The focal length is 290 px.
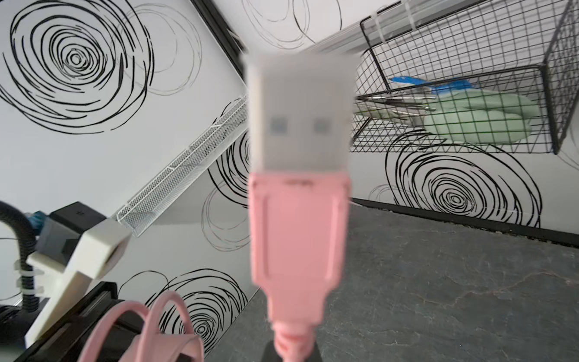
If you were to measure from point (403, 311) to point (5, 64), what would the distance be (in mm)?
886

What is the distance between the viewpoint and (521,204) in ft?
1.761

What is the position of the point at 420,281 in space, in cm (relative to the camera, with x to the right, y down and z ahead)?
(25.6, 18.4, 56.4)

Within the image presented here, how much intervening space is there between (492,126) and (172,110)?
0.681m

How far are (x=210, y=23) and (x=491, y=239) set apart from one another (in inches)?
31.16

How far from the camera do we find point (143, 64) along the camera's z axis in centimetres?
69.5

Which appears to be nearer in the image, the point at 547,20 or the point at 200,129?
the point at 547,20

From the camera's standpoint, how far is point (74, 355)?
19.3 centimetres

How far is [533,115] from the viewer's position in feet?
0.902

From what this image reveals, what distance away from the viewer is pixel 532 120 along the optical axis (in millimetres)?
274

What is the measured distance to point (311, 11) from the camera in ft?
1.884

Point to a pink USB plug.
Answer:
(298, 217)

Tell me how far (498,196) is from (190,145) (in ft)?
2.256

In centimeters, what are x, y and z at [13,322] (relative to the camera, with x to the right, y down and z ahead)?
(-20.7, 10.0, 21.3)

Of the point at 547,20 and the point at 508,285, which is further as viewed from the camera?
the point at 508,285

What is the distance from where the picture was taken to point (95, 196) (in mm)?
655

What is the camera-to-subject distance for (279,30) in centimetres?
66.9
